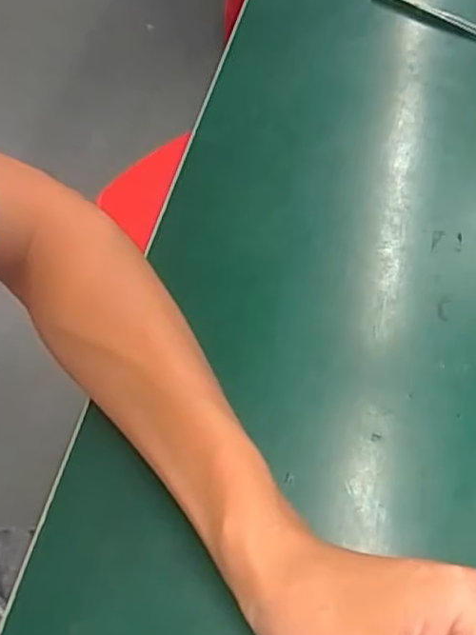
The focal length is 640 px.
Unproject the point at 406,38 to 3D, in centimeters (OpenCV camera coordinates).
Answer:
(14.7, -24.2, 55.0)

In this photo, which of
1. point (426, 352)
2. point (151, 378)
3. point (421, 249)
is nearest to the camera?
point (151, 378)

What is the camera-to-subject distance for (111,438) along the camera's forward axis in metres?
0.345

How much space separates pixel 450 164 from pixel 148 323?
0.266 metres

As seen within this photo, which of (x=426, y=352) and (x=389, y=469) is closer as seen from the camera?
(x=389, y=469)

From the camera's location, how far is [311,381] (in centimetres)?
36.9

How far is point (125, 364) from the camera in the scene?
32.5cm

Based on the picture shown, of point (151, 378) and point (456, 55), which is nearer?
point (151, 378)

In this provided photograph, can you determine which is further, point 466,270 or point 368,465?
point 466,270

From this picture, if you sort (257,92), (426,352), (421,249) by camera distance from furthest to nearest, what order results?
(257,92) → (421,249) → (426,352)

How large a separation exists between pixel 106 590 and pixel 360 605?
140 millimetres

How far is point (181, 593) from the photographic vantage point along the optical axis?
0.307m

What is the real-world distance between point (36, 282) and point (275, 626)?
216 mm

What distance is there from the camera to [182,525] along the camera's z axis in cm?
32.1

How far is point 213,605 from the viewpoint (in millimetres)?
302

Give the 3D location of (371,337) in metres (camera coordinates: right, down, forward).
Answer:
(0.082, 0.012, 0.381)

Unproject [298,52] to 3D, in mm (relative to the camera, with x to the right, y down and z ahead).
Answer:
(54, -226, 558)

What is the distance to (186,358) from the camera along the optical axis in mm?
322

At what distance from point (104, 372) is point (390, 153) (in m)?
0.266

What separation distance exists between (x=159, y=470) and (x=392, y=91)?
0.359 m

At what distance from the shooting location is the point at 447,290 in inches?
15.45

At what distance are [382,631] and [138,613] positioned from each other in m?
0.133

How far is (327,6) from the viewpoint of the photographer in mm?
592
